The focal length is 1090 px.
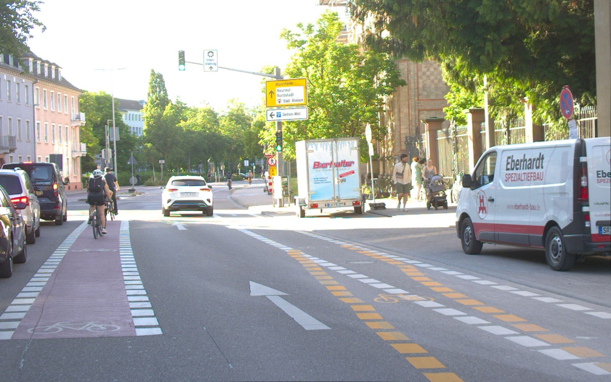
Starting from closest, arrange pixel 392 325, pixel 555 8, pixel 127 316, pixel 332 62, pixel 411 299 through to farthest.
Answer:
pixel 392 325, pixel 127 316, pixel 411 299, pixel 555 8, pixel 332 62

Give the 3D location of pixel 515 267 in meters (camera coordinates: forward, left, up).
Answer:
(17.00, -3.30, -1.24)

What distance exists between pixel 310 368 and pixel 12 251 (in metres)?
8.09

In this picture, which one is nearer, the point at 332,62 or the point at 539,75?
the point at 539,75

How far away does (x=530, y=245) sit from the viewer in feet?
56.9

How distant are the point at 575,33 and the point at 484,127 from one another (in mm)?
8564

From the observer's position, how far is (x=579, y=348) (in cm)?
963

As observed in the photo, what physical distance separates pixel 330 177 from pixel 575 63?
10.0m

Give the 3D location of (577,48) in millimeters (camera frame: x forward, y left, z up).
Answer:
(27192, -6840, 3432)

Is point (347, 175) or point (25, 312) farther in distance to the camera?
point (347, 175)

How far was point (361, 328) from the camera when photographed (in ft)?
35.8

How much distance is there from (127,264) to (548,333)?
959cm

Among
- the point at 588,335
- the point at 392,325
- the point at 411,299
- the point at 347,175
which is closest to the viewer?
the point at 588,335

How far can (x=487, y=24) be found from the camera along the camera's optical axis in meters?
27.1

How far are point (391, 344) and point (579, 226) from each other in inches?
263

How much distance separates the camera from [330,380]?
26.9 feet

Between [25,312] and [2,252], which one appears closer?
[25,312]

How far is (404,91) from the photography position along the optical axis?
4659 centimetres

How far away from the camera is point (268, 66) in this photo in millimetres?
46555

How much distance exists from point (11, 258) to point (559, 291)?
7.64 m

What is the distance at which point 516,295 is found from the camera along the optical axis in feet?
44.4

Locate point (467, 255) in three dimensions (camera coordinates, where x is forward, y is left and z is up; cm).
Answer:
(1926, -290, -121)

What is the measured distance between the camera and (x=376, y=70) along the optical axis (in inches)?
1817
